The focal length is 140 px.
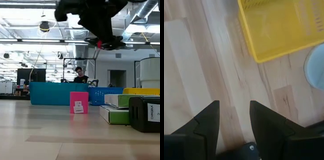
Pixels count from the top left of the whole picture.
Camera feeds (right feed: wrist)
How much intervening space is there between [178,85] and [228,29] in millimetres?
147

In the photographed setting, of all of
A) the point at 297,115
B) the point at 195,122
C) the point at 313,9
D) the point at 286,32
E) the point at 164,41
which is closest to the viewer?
the point at 195,122

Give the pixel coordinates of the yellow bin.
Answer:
(287, 24)

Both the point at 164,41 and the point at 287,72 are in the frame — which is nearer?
the point at 164,41

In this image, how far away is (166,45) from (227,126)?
204mm

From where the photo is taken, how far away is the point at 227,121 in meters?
0.300

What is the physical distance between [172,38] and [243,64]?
0.147 m

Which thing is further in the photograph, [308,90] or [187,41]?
[308,90]

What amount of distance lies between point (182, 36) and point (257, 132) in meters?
0.240

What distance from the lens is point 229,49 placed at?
0.288 m

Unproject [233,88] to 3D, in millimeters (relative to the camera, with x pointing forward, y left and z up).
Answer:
(298, 23, -17)

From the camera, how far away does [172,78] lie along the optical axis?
0.260m

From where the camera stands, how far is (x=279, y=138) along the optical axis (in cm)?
6.6

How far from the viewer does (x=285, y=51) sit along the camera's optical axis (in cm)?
26.9

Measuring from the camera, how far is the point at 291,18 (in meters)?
0.321

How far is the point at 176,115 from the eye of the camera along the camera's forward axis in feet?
0.879

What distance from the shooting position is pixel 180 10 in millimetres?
254

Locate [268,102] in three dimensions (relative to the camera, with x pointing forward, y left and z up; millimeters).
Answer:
(324, -51, -48)
